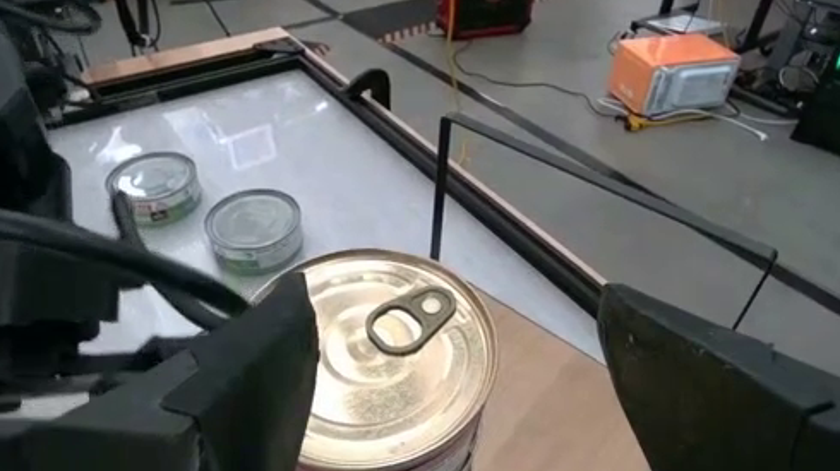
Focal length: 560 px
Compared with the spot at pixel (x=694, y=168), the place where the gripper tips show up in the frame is lower.
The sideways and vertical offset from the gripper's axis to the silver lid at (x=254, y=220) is 6 inches left and 5 inches down.
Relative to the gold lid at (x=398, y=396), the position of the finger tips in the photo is higher.
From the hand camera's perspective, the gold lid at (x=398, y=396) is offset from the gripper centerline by 2 inches down.
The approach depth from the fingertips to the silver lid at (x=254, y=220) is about 15 inches.
